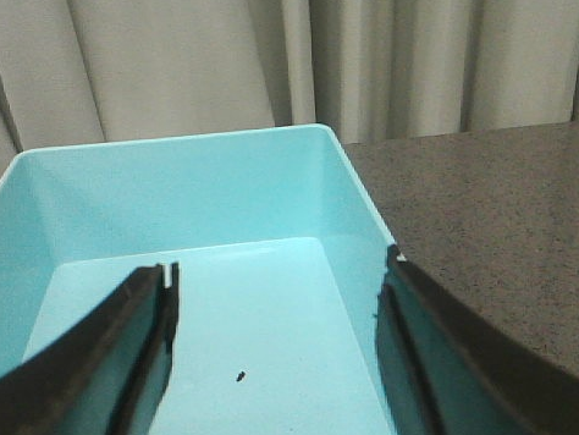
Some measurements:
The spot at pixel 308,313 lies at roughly 0.43 meters from the camera.
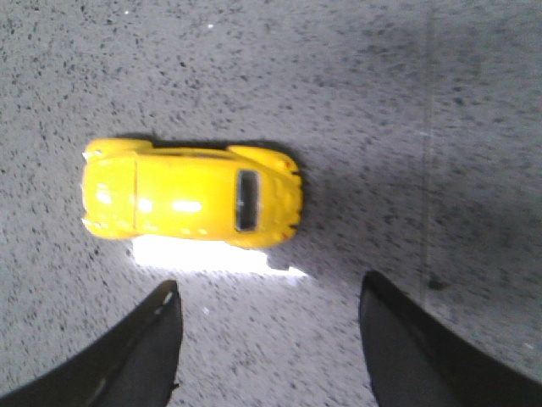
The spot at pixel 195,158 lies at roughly 0.18 meters from the camera.
